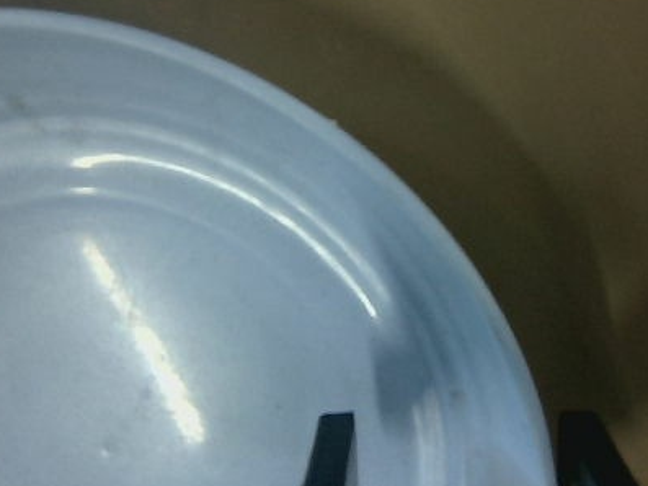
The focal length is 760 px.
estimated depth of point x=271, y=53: 14.9 cm
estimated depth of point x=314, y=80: 14.9 cm
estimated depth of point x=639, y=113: 13.8 cm
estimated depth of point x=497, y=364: 14.9 cm
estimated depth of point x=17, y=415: 18.5 cm
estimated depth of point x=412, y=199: 14.5 cm
